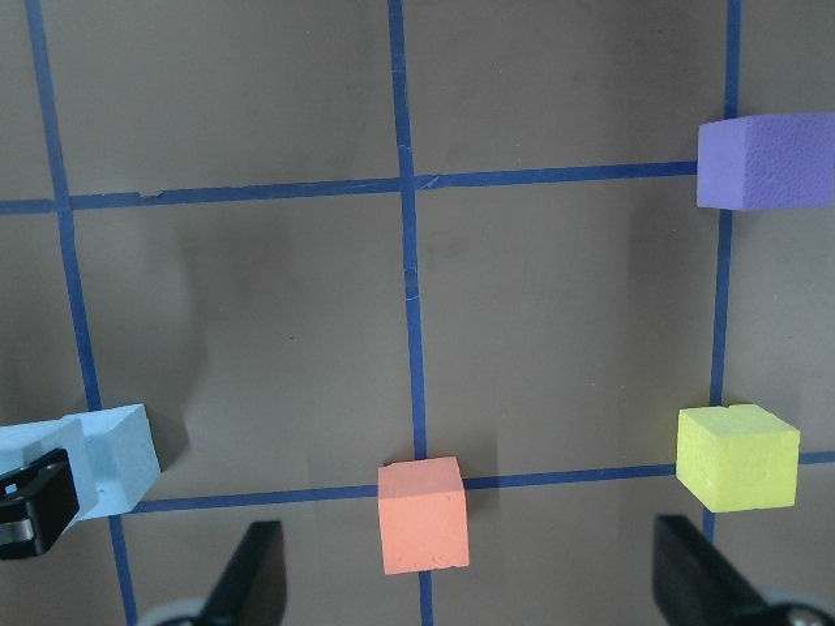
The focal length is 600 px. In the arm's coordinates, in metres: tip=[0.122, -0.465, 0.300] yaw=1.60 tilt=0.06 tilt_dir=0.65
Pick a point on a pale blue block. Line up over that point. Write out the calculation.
Pale blue block: at (118, 433)
Spot straight below the gripper: (423, 333)
Offset right in the picture ~ -0.215 m
Offset up in the picture ~ -0.060 m
Picture right, in the arm's axes = (cos(yaw), sin(yaw)) = (cos(1.60), sin(1.60)) = (-0.029, 1.000)
Picture up, in the arm's axes = (-sin(yaw), cos(yaw)) = (-1.000, -0.029)
Move = offset right * picture right + offset up * picture up = -0.215 * (-0.029, 1.000) + (-0.060) * (-1.000, -0.029) = (0.066, -0.213) m
New position = tip + move = (0.122, -0.465) + (0.066, -0.213) = (0.188, -0.678) m
Distance to move = sqrt(0.066**2 + (-0.213)**2) = 0.223 m
Already lined up (within 0.02 m)? 0.223 >= 0.02, so no
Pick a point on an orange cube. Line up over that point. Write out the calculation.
Orange cube: at (422, 502)
Spot straight below the gripper: (423, 333)
Offset right in the picture ~ -0.004 m
Offset up in the picture ~ -0.112 m
Picture right, in the arm's axes = (cos(yaw), sin(yaw)) = (cos(1.60), sin(1.60)) = (-0.029, 1.000)
Picture up, in the arm's axes = (-sin(yaw), cos(yaw)) = (-1.000, -0.029)
Move = offset right * picture right + offset up * picture up = -0.004 * (-0.029, 1.000) + (-0.112) * (-1.000, -0.029) = (0.112, -0.001) m
New position = tip + move = (0.122, -0.465) + (0.112, -0.001) = (0.234, -0.466) m
Distance to move = sqrt(0.112**2 + (-0.001)**2) = 0.112 m
Already lined up (within 0.02 m)? 0.112 >= 0.02, so no
